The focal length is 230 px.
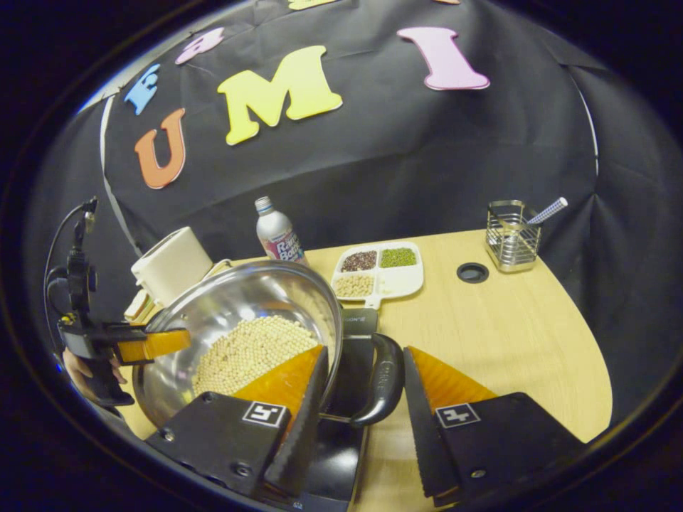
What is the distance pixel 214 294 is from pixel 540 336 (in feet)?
1.476

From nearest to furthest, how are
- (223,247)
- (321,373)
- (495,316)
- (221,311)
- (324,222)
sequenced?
(321,373), (495,316), (221,311), (324,222), (223,247)

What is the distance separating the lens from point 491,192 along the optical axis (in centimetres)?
49.0

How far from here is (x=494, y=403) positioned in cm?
5.5

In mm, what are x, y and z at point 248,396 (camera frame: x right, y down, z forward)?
(-45, 71, 79)

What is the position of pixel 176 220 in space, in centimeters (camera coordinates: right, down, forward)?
(-66.8, -16.6, 73.1)

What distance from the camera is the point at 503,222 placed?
0.272 meters

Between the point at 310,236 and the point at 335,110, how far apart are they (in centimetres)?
41.9

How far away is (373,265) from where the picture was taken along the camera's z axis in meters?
0.417

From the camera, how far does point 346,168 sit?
1.814ft

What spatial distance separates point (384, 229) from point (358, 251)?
0.609ft

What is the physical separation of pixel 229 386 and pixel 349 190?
0.553m

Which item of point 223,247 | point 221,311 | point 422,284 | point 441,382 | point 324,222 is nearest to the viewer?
point 441,382

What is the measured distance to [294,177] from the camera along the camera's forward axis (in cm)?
58.9

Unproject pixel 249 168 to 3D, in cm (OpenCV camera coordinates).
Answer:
(-27.7, -29.2, 58.9)

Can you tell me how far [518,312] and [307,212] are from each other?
1.893ft

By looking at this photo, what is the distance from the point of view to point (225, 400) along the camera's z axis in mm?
66

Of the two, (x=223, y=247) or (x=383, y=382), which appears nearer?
(x=383, y=382)

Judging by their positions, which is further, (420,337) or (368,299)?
(368,299)

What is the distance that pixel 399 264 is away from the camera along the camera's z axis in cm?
39.6

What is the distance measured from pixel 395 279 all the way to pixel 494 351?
202mm

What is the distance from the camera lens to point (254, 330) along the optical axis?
0.261m

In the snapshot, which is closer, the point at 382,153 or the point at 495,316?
the point at 495,316
